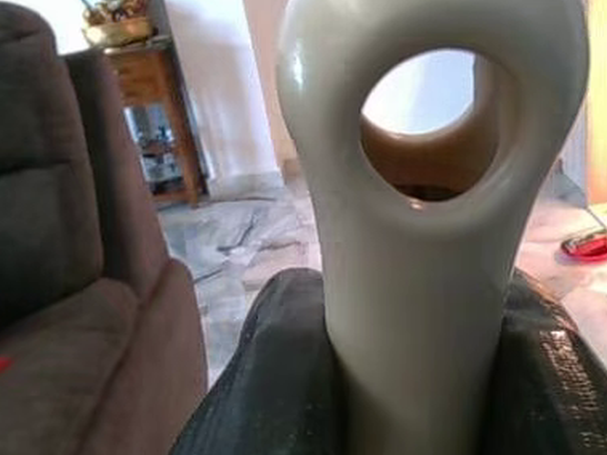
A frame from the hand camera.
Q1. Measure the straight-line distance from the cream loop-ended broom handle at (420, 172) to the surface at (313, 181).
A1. 1.6 centimeters

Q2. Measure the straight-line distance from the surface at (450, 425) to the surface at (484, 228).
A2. 2.5 centimeters

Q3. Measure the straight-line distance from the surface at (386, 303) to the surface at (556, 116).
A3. 2.5 centimeters

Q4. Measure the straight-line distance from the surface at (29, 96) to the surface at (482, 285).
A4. 95.7 centimeters

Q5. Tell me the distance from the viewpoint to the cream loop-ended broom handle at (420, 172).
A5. 7.6 centimeters

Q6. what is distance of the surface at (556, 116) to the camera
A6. 6.2 centimeters

